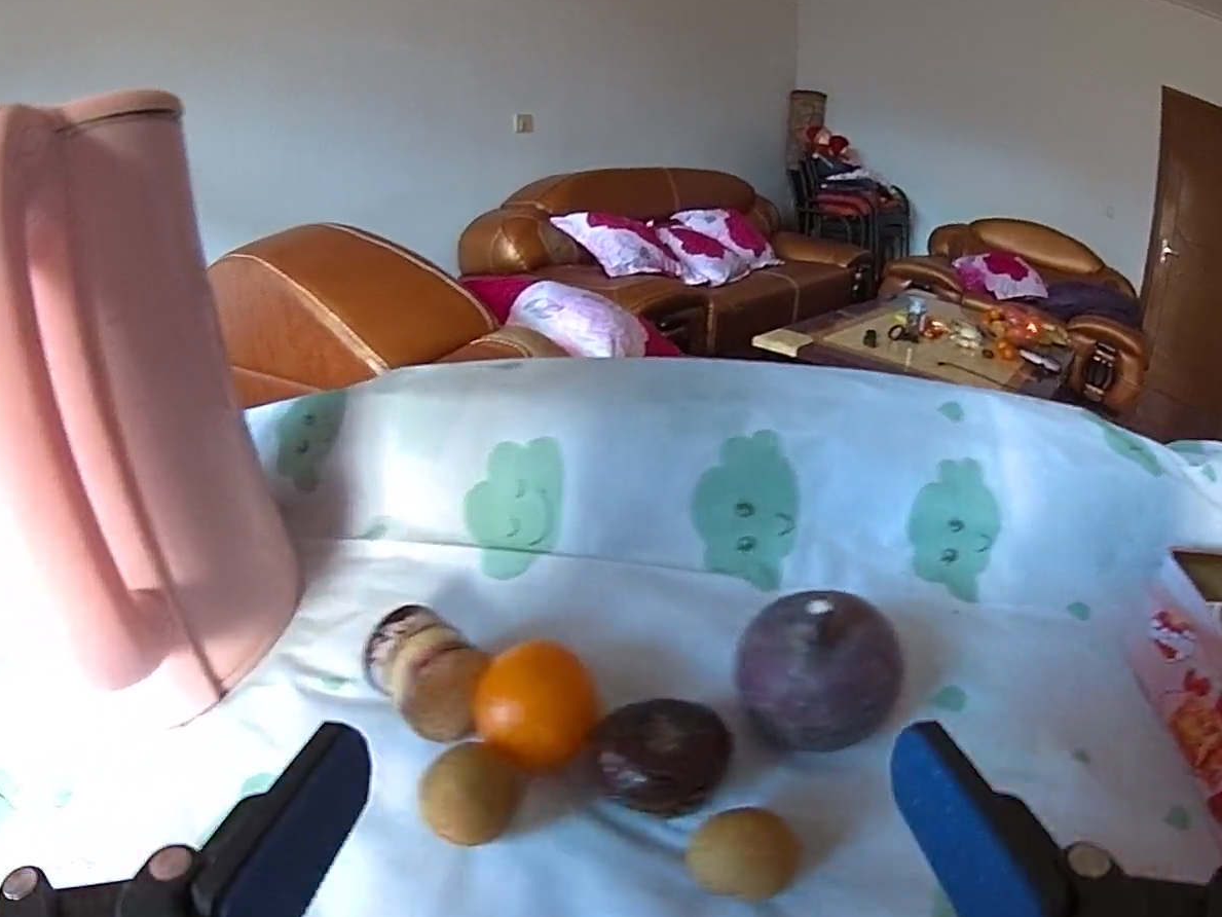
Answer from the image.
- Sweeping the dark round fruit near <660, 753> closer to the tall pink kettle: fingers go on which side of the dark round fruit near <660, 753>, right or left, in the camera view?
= right
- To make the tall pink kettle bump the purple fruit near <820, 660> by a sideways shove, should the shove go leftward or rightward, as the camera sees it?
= rightward
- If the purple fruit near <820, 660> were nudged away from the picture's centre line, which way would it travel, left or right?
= right
